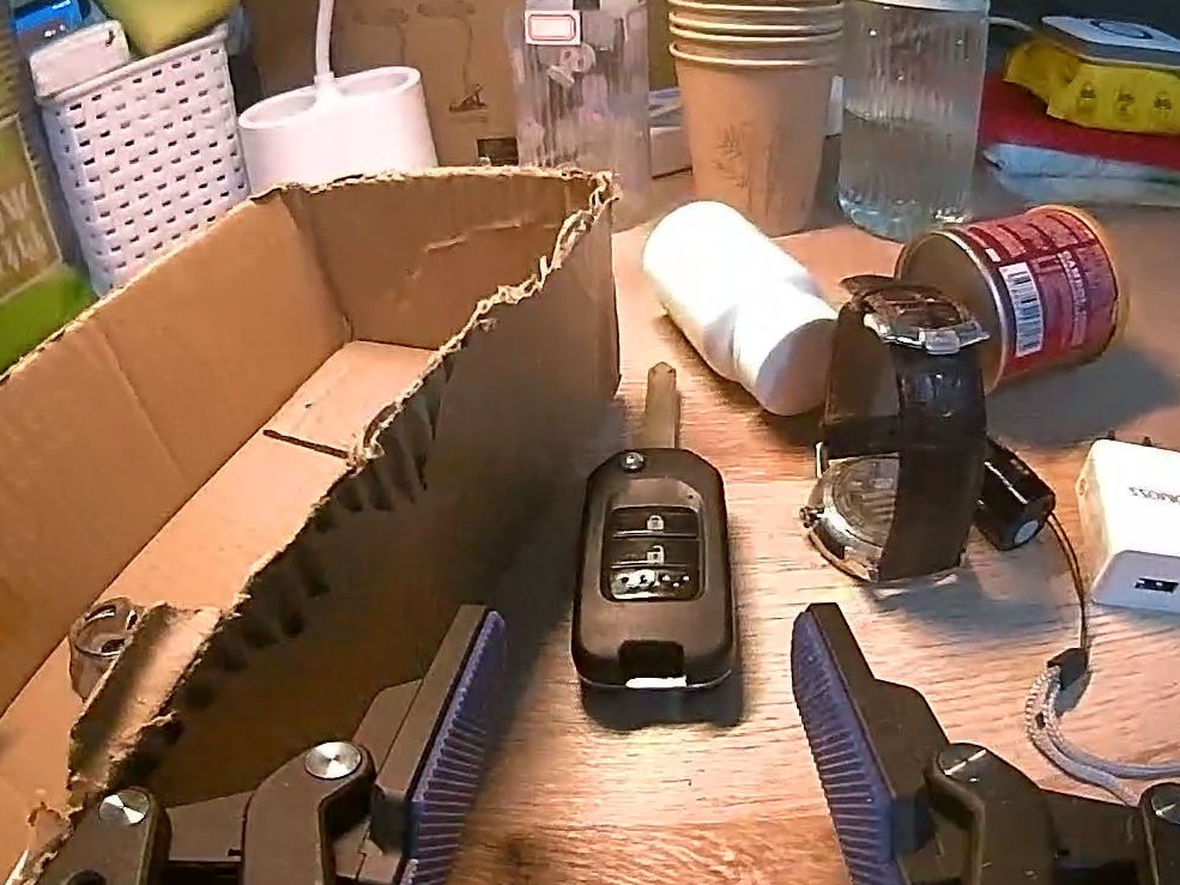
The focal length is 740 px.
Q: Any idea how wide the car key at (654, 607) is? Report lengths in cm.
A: 3.3 centimeters
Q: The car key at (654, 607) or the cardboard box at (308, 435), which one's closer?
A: the car key
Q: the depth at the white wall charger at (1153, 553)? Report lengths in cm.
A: 14.6 centimeters
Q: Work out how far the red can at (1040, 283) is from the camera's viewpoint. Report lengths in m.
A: 0.190 meters
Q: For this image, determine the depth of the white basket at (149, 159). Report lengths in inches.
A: 10.7 inches
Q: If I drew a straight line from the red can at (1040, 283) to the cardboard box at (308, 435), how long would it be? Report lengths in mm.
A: 227 millimeters
